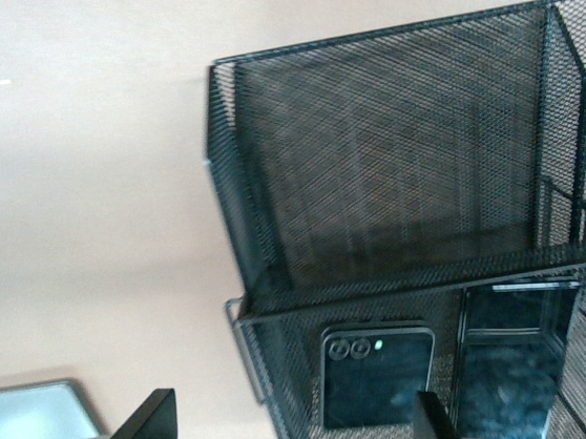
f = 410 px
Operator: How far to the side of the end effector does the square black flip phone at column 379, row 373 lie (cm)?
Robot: 5 centimeters right.
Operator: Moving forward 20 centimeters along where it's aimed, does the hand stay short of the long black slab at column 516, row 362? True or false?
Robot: False.
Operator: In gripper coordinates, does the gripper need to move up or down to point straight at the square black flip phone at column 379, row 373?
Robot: Down.
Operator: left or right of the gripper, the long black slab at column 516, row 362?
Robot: Right.
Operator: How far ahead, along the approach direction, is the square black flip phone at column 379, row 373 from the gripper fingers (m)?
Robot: 0.10 meters.
